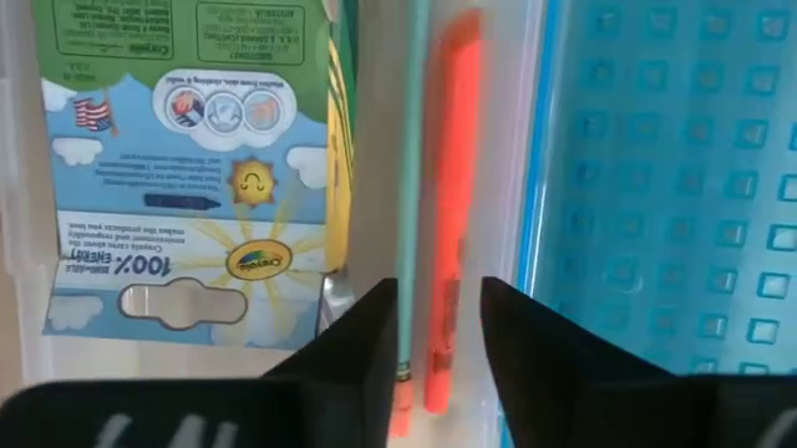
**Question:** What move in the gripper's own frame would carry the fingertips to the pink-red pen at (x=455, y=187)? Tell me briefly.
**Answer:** Move 0.6 cm right, 2.0 cm up and 3.5 cm forward.

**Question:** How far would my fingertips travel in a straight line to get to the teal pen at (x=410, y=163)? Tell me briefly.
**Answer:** Looks like 4.6 cm.

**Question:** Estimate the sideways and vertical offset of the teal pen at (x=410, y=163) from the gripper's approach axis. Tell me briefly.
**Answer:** You'd move 0.9 cm left and 2.7 cm up.

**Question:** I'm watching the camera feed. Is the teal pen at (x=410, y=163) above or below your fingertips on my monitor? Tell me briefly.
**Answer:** In the picture, the teal pen at (x=410, y=163) is above the fingertips.

